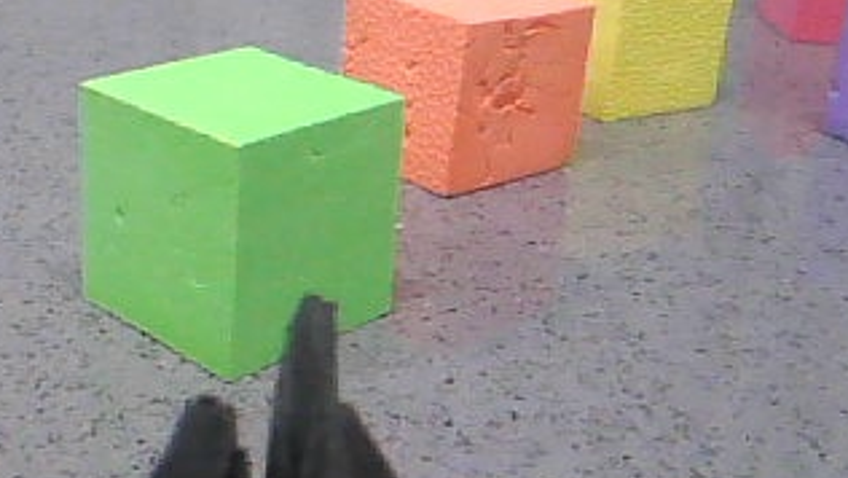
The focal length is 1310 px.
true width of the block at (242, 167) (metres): 0.082
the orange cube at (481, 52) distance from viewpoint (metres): 0.424
